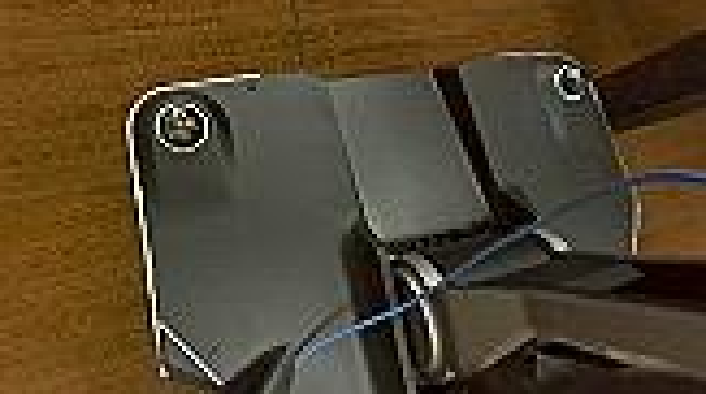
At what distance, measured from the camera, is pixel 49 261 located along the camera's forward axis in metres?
0.459

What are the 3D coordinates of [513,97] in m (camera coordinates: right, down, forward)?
(0.226, -0.141, 0.555)

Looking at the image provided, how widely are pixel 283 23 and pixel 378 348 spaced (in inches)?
23.50

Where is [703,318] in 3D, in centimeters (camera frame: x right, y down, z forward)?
(16.1, 5.6, 18.2)

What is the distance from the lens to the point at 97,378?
17.83 inches

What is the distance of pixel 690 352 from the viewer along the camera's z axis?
18.5 cm

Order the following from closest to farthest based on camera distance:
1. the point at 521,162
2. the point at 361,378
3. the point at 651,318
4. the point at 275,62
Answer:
the point at 651,318 → the point at 361,378 → the point at 521,162 → the point at 275,62

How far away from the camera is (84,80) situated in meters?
0.550

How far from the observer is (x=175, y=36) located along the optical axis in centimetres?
66.9

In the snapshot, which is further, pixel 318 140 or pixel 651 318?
pixel 318 140

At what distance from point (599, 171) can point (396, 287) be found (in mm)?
393

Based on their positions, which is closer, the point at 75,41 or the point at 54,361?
the point at 54,361

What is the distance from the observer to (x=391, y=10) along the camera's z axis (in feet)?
2.689

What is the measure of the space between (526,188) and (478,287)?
0.258 meters

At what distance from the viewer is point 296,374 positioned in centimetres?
38.1

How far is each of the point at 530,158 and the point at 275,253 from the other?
1.200ft

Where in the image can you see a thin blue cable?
(495,244)

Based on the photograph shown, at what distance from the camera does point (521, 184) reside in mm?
523
